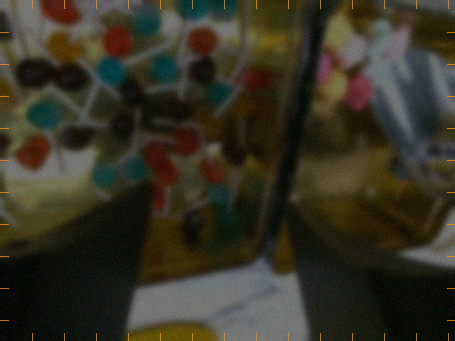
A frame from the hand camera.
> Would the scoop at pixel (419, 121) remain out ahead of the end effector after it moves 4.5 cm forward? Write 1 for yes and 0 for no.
1
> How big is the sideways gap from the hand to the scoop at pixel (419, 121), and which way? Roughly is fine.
Right: 15 cm
